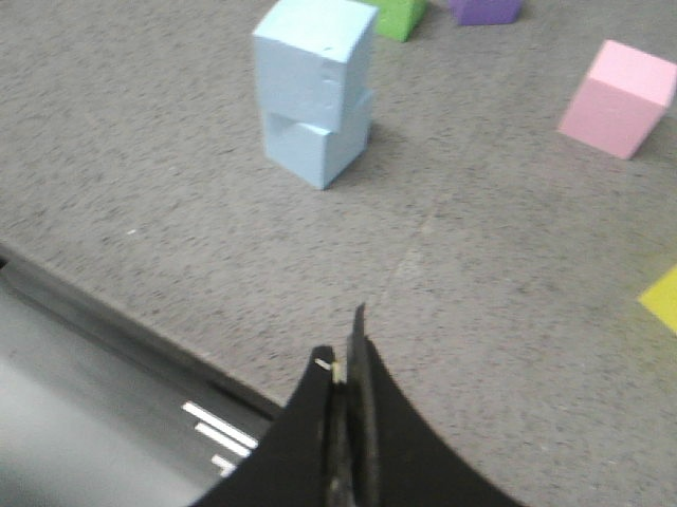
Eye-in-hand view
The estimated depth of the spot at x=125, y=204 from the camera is 0.38 metres.
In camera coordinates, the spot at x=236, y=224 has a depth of 0.38 metres.
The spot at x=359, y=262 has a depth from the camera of 0.37 metres.
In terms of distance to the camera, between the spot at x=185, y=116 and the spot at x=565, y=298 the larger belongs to the spot at x=185, y=116.
